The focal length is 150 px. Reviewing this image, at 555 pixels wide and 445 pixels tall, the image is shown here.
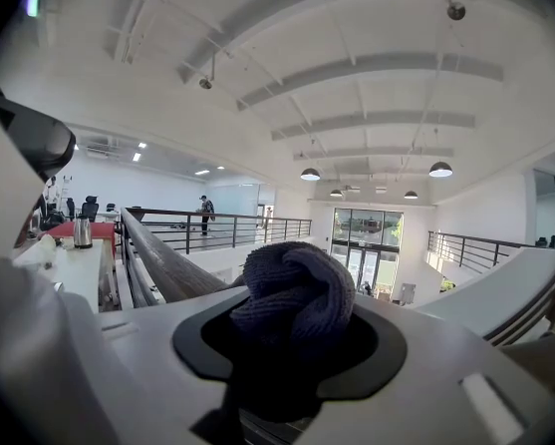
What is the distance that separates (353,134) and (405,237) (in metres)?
4.64

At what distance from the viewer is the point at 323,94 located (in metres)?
2.30

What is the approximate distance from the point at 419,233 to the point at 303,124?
19.156 ft

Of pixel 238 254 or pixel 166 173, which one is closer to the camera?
pixel 238 254

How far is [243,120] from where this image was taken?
3.30 meters

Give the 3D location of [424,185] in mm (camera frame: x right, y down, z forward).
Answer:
(5459, -1368, 4026)

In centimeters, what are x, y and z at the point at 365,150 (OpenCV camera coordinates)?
(254.5, -212.3, 371.0)

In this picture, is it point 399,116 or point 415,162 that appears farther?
point 415,162

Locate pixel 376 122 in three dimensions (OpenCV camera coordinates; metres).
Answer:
(2.083, -2.155, 2.455)

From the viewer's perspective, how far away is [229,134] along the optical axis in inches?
123.22

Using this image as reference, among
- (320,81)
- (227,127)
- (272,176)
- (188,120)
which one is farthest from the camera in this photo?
(272,176)

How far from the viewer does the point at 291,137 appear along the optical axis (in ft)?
12.32

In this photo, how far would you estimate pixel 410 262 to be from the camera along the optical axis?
475.8 cm

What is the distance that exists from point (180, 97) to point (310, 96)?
2.51 meters

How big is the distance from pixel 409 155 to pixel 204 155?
507.7cm

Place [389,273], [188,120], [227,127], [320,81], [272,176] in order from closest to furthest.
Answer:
[320,81], [188,120], [227,127], [272,176], [389,273]

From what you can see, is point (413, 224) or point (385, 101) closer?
point (385, 101)

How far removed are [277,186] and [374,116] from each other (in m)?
3.44

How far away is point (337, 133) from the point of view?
11.213ft

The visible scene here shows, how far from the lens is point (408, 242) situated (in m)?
4.80

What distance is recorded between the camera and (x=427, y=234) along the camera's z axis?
4.22 metres

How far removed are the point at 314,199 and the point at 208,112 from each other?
553.4 centimetres

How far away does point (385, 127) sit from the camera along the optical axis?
2628mm
